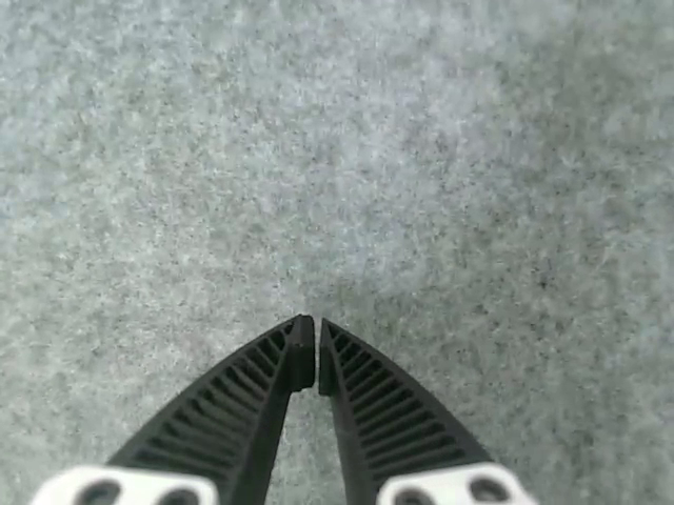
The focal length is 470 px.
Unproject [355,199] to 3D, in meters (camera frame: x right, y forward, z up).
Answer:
(0.002, 0.141, 0.016)

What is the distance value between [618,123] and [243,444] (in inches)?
5.33

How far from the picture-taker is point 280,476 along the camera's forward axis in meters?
0.13

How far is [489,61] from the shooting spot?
0.473ft

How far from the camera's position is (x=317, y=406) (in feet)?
0.44

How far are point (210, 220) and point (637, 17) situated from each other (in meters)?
0.14

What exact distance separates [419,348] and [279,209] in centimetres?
5.8

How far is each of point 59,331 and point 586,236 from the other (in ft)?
0.51

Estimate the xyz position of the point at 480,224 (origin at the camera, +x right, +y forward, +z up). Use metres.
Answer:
(0.039, 0.139, 0.008)

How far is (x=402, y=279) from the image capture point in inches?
5.43

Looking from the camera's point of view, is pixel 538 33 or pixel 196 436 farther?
pixel 538 33

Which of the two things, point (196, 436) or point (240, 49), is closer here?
point (196, 436)

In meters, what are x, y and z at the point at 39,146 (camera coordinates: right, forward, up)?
(-0.093, 0.144, 0.032)

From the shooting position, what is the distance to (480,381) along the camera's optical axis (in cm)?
13.4

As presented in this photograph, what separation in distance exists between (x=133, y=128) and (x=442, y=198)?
9.6 cm

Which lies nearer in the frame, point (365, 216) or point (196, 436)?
point (196, 436)

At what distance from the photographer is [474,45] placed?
14.5cm

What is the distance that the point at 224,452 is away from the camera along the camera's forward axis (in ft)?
0.27

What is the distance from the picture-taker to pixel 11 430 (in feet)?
0.45

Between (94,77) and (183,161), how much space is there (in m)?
0.04

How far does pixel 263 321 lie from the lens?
0.14 m
